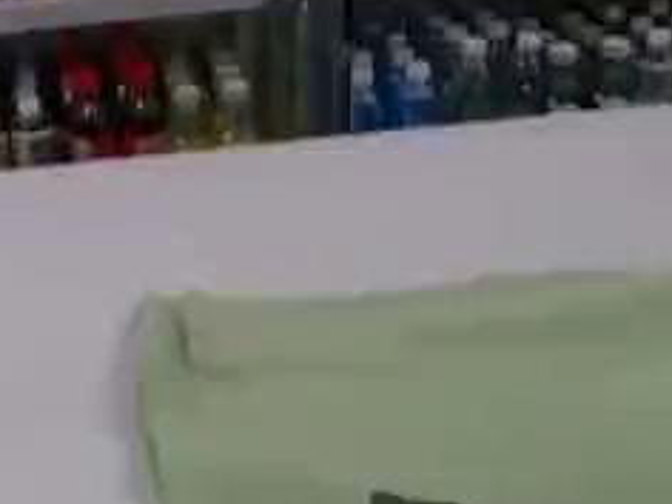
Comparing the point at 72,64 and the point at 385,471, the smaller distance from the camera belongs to the point at 385,471.
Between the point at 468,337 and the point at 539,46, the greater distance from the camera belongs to the point at 539,46.
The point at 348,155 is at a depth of 60.9 cm.
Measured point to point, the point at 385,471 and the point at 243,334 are 10.2 cm apart.
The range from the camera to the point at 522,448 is 37.9 cm.
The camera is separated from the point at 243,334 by 43.2 cm.
